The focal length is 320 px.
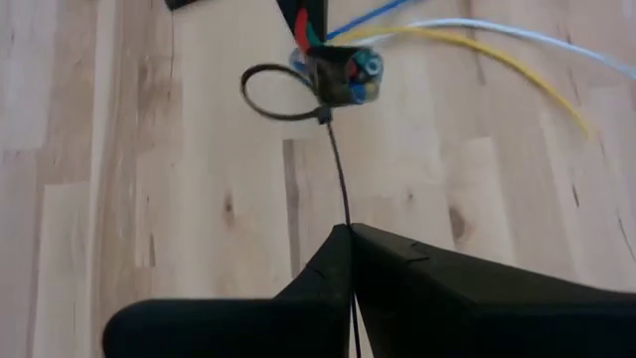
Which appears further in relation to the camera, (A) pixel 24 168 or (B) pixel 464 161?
(A) pixel 24 168

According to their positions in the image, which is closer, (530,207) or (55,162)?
(530,207)

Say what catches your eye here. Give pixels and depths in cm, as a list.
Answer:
- thin black ziptie (336, 163): 27.0 cm

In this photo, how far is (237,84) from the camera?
291mm

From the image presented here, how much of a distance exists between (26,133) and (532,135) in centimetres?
45.0

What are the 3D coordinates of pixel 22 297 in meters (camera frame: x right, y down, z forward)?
(-0.252, 0.100, 0.273)

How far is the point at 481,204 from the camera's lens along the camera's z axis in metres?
0.26

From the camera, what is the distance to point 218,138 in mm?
283

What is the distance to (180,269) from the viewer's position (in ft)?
0.87

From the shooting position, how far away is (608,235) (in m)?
0.24

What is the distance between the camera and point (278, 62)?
292mm

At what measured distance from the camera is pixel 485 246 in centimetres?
24.8

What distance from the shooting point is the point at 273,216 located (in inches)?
10.50

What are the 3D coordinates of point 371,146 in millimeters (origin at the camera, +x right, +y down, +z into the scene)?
(44, -28, 271)

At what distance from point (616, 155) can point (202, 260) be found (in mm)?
343

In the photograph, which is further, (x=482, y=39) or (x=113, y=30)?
(x=113, y=30)

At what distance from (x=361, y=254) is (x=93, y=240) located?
28.1 centimetres

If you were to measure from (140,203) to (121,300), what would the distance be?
0.267 ft
